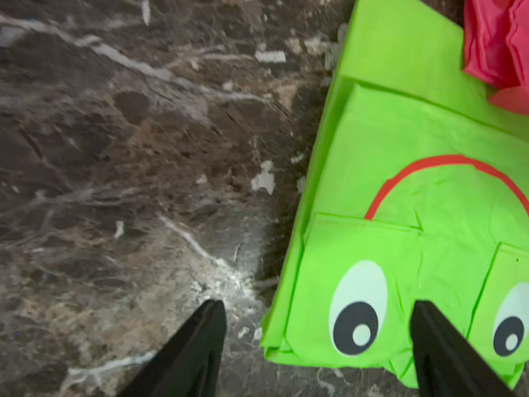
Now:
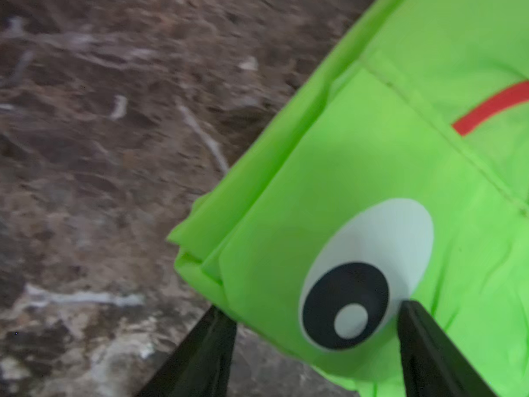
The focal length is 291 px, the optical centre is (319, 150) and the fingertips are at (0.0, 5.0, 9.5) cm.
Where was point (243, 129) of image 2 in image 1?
[206, 220]
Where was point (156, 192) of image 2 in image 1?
[153, 277]
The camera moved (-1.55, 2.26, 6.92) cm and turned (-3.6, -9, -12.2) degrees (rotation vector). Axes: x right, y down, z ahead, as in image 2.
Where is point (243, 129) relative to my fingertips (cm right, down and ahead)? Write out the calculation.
In image 1: (206, 220)
Lens distortion: small, but non-square pixels can throw off triangulation
Estimated depth ≈ 10.9 cm
Right of the camera = (x - centre x) * depth / focal length = (243 - 319) * 10.9 / 291 = -2.8 cm
Down from the camera = (y - centre y) * depth / focal length = (129 - 150) * 10.9 / 291 = -0.8 cm
Offset = (right, down, depth) - fingertips = (-2.8, -0.8, 10.9) - (0.0, 5.0, 9.5) = (-2.8, -5.8, 1.4) cm
Between the fingers? no
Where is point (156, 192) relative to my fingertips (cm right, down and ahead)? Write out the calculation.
In image 1: (153, 277)
Lens distortion: small
Without the rotation = (153, 277) rotated by (3.6, 9, 12.2) degrees = (193, 218)
Disparity in x = 193 - 156 = 37 px
Pixels from centre = 193 - 319 = -126 px
Depth = (focal length * move right - pixels from centre * move ahead) / disparity = (291 * (-1.55) - (-126) * 6.92) / 37 = (-451.05 - (-871.92)) / 37 = 420.87 / 37 = 11.4 cm
Right of the camera = (x - centre x) * depth / focal length = (156 - 319) * 11.4 / 291 = -6.4 cm
Down from the camera = (y - centre y) * depth / focal length = (192 - 150) * 11.4 / 291 = 1.6 cm
Offset = (right, down, depth) - fingertips = (-6.4, 1.6, 11.4) - (0.0, 5.0, 9.5) = (-6.4, -3.4, 1.9) cm
Between the fingers? no
